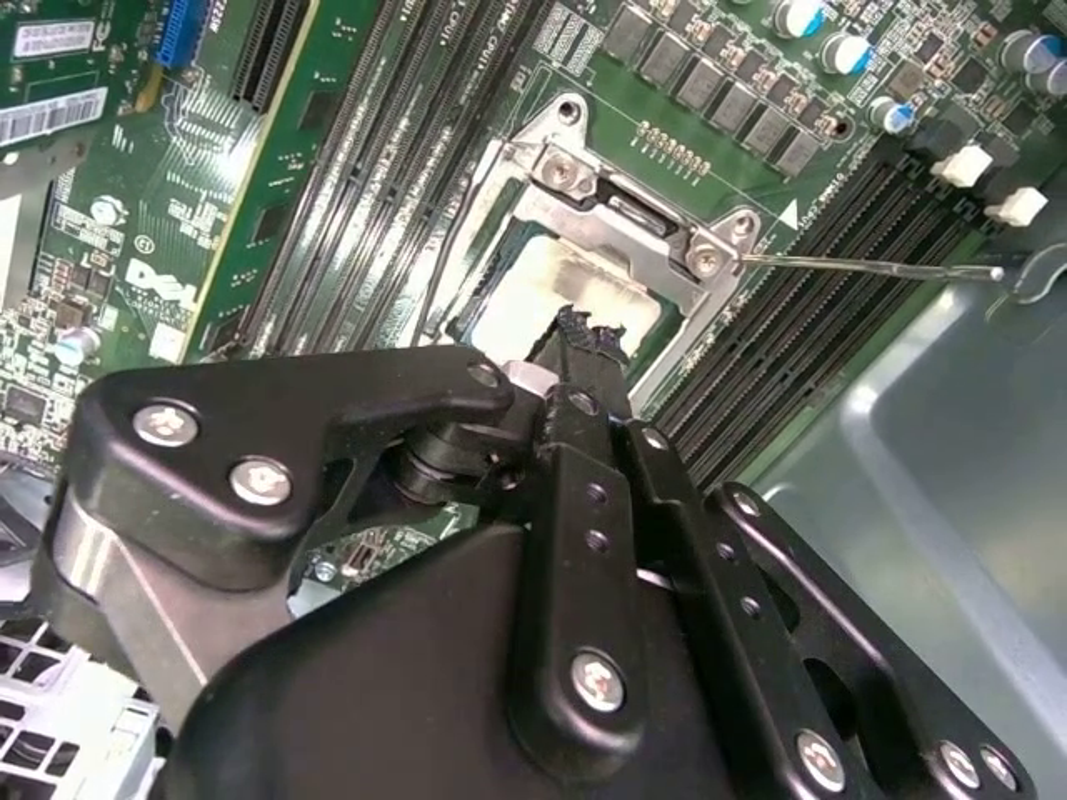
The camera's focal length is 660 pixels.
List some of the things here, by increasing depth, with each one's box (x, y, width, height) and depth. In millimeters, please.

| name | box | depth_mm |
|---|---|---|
| green circuit board | [0, 0, 163, 157] | 117 |
| black memory slot | [232, 0, 76, 113] | 146 |
| silver capacitor | [820, 32, 54, 43] | 149 |
| silver capacitor | [1000, 30, 62, 45] | 150 |
| white plastic connector | [930, 145, 62, 43] | 153 |
| silver capacitor | [869, 97, 46, 38] | 157 |
| white plastic connector | [985, 187, 64, 40] | 159 |
| green motherboard | [0, 0, 373, 467] | 173 |
| green circuit board | [0, 0, 1064, 465] | 179 |
| silver capacitor | [52, 327, 50, 41] | 188 |
| black memory slot | [655, 142, 329, 350] | 198 |
| green circuit board | [305, 503, 172, 87] | 233 |

